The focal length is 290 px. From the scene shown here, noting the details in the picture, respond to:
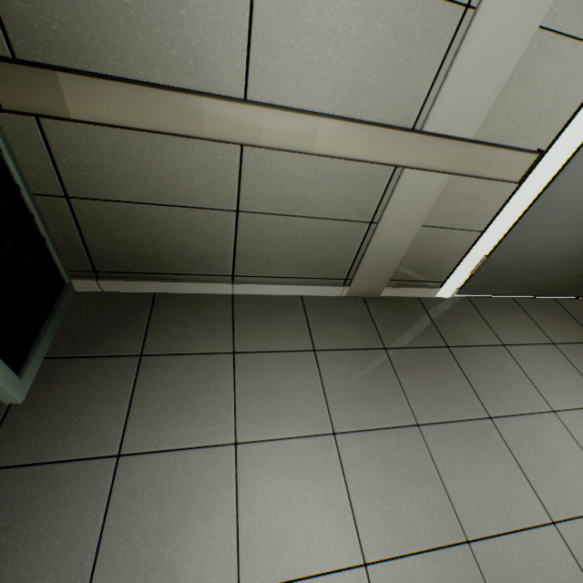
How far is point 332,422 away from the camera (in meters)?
1.55

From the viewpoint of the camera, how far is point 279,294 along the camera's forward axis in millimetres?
2125

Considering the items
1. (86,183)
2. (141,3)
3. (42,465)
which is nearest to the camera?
(141,3)

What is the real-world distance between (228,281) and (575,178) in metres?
2.25

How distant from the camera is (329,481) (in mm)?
1354

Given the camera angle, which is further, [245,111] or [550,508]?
[550,508]

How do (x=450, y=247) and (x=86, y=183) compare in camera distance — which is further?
(x=450, y=247)

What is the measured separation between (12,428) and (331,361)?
157 centimetres

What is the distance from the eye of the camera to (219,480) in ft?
4.18

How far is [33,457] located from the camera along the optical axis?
1209mm

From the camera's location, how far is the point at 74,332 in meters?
1.63

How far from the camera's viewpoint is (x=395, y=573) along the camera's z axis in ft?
3.84

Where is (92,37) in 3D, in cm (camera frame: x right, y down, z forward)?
(-70, -90, 103)

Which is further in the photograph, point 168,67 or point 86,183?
point 86,183

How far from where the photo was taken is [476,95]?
4.39 feet

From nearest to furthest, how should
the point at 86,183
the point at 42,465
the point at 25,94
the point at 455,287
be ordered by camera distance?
the point at 25,94 < the point at 42,465 < the point at 86,183 < the point at 455,287

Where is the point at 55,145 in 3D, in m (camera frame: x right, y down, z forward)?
(-1.01, -0.63, 1.25)

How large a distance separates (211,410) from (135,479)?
403 mm

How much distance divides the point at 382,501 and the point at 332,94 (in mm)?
1838

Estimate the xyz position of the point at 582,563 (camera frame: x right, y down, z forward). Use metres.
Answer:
(1.31, 1.23, 1.32)

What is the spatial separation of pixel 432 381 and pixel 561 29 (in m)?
1.80

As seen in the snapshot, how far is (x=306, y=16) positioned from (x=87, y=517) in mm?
2055

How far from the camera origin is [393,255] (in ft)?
6.58
